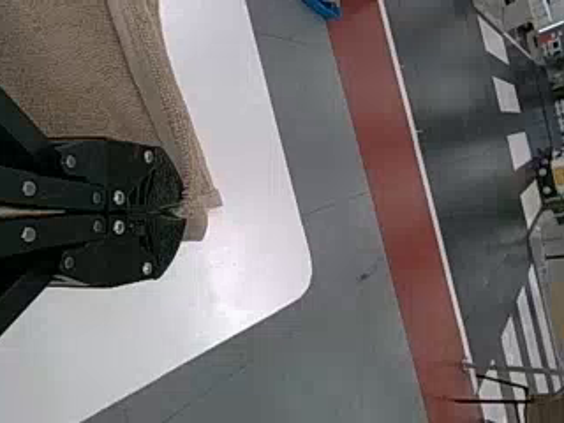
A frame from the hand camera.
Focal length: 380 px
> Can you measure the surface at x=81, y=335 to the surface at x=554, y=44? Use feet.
Approx. 48.2 ft
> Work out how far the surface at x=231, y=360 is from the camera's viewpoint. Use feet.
Approx. 4.3 ft
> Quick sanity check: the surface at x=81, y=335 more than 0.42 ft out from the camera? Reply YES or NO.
YES
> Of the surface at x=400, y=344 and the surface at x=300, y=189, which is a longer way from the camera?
The surface at x=400, y=344
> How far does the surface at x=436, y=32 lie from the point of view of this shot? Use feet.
Approx. 12.3 ft
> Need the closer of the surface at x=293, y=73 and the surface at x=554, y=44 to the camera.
The surface at x=293, y=73
